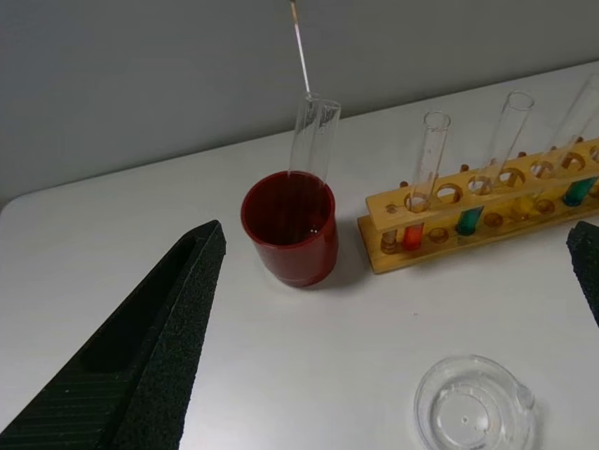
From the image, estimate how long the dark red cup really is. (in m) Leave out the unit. 0.111
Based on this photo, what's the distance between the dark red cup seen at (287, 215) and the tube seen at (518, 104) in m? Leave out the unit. 0.223
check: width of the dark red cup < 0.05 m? no
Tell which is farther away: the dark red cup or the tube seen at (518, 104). dark red cup
